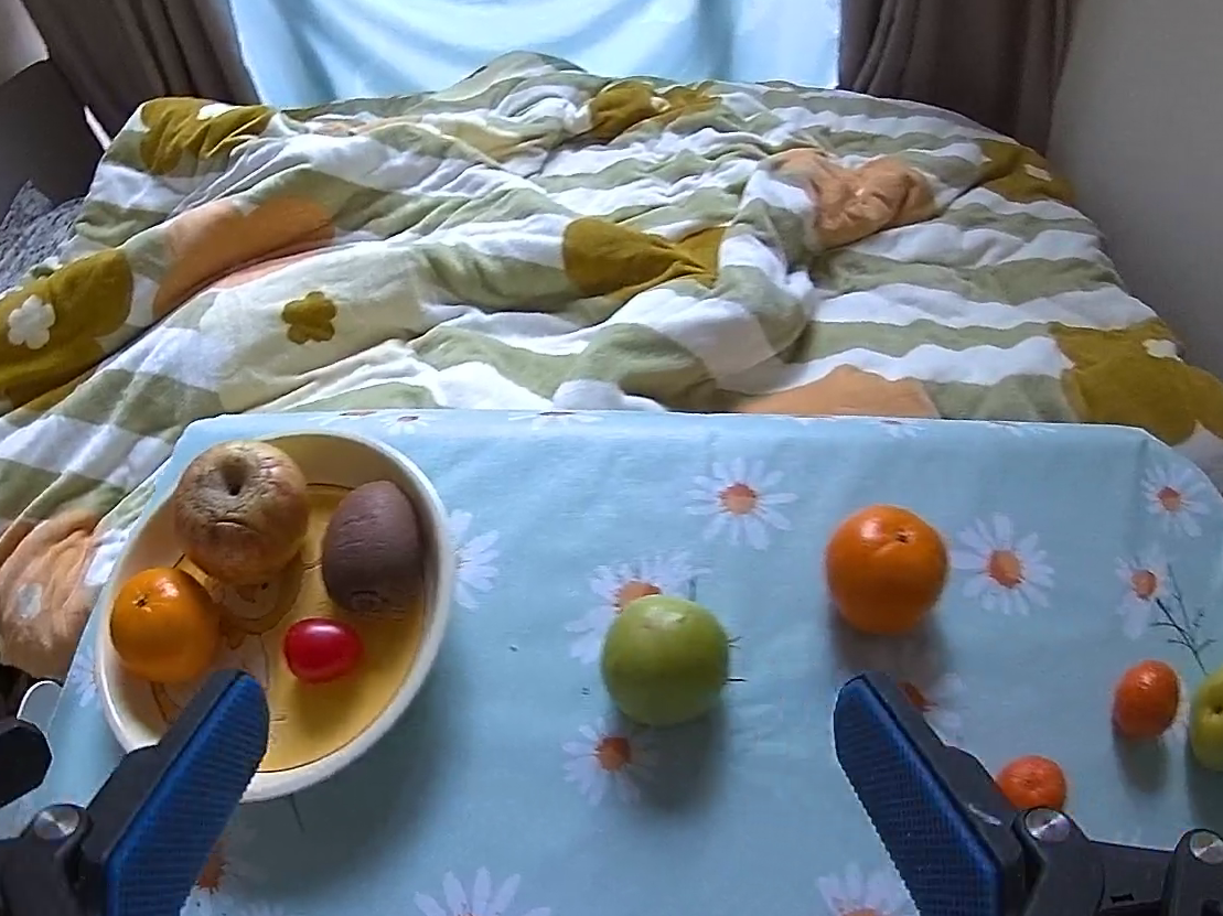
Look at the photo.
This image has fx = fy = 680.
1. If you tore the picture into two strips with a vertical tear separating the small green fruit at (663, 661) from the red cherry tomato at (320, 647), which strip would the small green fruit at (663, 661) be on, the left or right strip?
right
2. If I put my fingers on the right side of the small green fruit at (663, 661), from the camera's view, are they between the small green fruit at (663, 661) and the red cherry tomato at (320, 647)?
no
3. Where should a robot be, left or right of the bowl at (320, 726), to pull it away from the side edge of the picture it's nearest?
right
